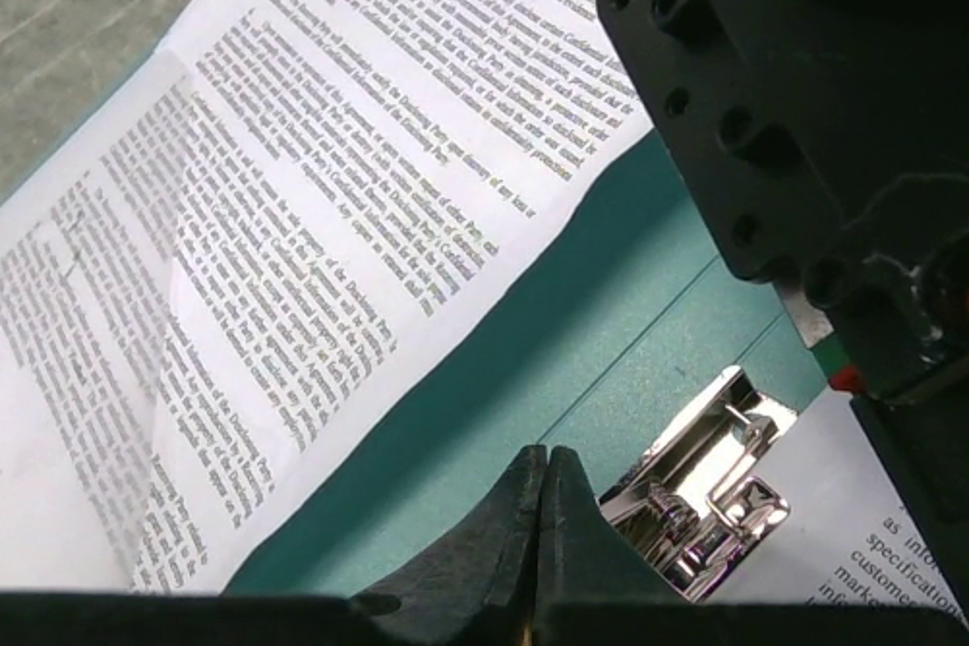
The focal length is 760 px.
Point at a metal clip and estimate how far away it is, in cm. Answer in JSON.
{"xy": [689, 503], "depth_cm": 15.7}
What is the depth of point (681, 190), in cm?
18.5
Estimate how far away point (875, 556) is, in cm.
14.3
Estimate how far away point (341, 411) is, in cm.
19.5
